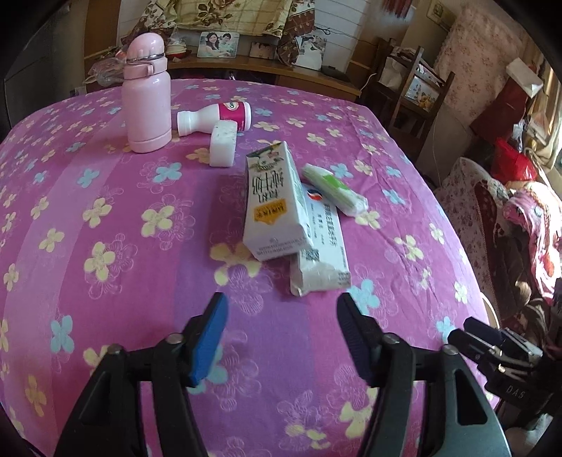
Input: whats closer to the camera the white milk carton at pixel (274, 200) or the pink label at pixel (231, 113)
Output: the white milk carton
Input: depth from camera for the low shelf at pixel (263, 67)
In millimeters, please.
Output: 949 millimeters
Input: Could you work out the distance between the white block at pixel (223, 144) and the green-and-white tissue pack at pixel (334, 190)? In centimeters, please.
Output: 13.4 centimeters
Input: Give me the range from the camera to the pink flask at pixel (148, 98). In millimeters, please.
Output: 180 millimeters
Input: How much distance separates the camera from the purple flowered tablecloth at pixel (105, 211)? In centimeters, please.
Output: 17.6 centimeters
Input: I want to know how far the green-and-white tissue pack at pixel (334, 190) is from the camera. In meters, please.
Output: 0.219 meters
